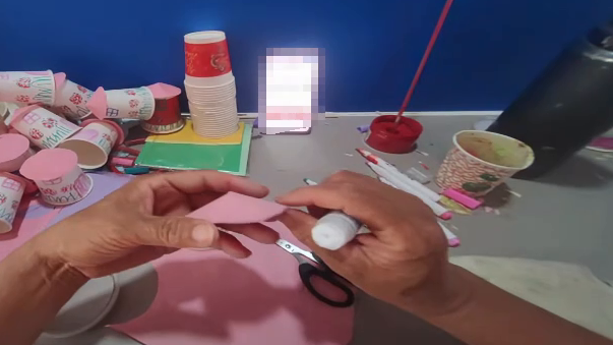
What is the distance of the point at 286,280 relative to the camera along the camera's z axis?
35.4 cm

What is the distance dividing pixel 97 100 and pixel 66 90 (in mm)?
47

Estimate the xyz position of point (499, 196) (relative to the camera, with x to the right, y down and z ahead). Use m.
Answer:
(0.210, 0.029, 0.490)

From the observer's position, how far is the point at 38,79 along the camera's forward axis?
1.058 feet

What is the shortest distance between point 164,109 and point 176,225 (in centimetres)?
33.1

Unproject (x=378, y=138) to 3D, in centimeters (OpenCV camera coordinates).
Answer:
(9.6, -6.5, 51.3)

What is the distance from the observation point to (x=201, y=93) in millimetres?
425

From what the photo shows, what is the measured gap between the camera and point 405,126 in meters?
0.528

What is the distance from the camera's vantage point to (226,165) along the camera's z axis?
49.8cm

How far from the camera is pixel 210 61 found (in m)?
0.378

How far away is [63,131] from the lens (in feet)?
1.143

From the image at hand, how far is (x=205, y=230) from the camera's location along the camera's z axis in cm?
18.1

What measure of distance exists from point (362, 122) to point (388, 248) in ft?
1.284

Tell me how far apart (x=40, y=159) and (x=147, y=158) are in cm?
14.6

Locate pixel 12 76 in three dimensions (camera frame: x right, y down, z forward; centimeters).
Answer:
(-36.0, -15.4, 30.2)

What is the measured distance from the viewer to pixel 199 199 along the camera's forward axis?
24.1 cm
